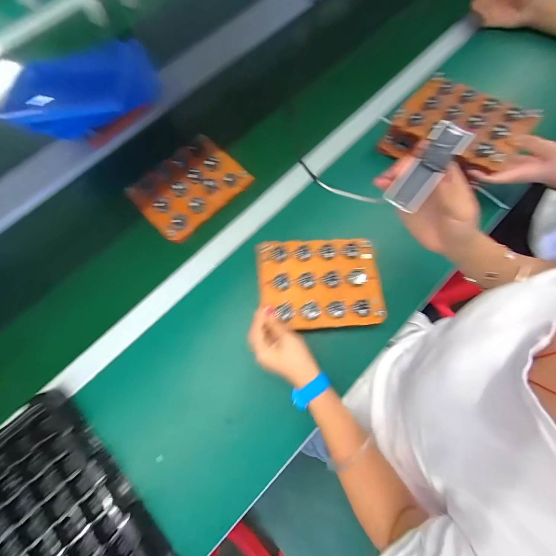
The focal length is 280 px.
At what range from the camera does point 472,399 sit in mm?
209

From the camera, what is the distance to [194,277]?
1.642ft

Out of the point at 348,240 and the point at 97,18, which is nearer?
the point at 348,240

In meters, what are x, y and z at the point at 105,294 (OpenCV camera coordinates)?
(-0.457, 0.043, 0.744)

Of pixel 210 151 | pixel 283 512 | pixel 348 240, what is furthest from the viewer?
pixel 283 512

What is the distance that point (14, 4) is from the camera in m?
0.671

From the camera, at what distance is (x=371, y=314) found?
43.3cm

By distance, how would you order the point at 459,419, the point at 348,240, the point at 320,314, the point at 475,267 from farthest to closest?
1. the point at 348,240
2. the point at 320,314
3. the point at 475,267
4. the point at 459,419

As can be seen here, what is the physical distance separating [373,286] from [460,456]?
0.905 ft

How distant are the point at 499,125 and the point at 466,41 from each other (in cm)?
35.8

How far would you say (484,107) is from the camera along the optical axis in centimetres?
47.5

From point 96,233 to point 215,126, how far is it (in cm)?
41.3

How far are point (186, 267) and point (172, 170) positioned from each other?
0.193 meters

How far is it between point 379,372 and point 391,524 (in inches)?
6.46

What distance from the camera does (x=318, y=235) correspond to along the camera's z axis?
18.92 inches

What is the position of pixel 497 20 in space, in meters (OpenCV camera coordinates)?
(0.481, -0.565, 0.617)

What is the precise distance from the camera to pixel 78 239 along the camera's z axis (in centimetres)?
68.0

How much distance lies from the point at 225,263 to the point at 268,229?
9.4 centimetres

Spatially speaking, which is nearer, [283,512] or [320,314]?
[320,314]

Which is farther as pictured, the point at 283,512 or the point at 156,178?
the point at 283,512

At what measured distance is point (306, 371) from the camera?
36.9cm

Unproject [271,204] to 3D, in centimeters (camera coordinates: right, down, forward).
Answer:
(-1.2, -13.7, 52.5)

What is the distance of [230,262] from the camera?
1.583ft
